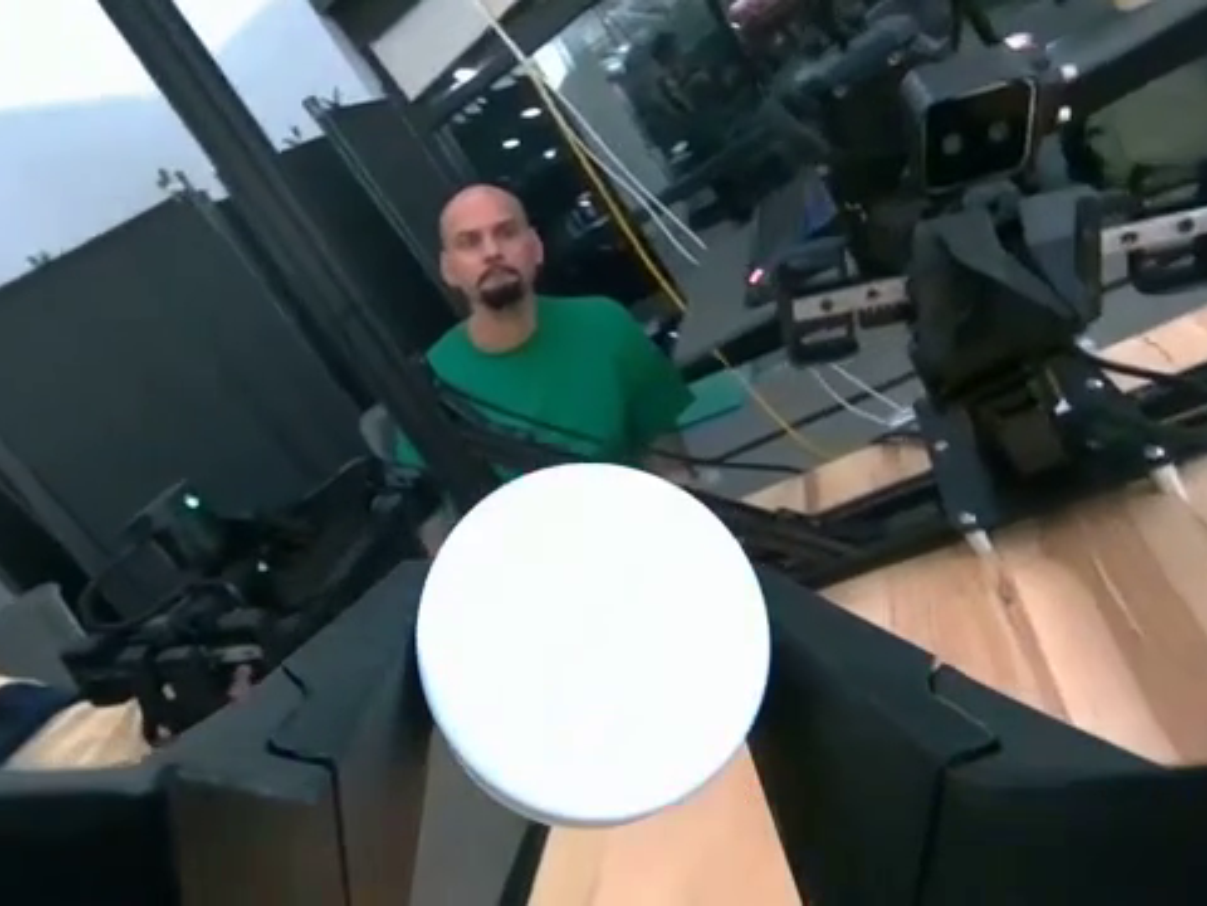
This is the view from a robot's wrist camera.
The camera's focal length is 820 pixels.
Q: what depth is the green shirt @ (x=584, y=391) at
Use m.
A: 1.414 m
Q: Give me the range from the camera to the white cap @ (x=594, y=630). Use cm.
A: 8.1 cm
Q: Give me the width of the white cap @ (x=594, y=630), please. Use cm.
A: 3.5 cm
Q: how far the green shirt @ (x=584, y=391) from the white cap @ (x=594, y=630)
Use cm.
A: 134.3 cm
